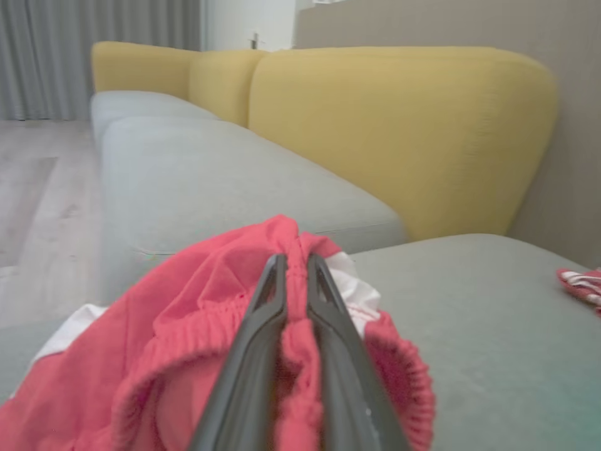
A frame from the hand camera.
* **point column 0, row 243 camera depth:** 92.7 centimeters
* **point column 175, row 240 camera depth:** 43.8 centimeters
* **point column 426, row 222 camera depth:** 69.6 centimeters
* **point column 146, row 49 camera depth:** 224.3 centimeters
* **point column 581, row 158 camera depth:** 69.4 centimeters
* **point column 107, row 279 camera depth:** 44.3 centimeters
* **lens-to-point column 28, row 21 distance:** 236.4 centimeters
